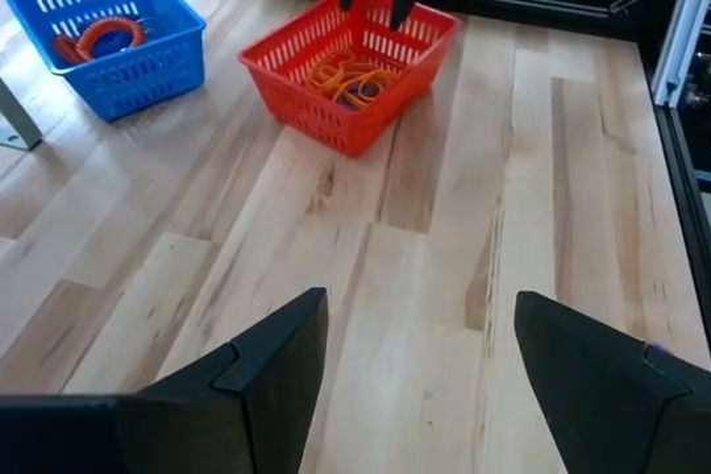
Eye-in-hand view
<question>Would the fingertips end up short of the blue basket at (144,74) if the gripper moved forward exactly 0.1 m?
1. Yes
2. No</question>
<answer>1</answer>
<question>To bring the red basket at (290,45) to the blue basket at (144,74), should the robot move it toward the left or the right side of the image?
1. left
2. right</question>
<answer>1</answer>
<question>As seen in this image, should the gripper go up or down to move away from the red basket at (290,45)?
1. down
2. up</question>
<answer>1</answer>
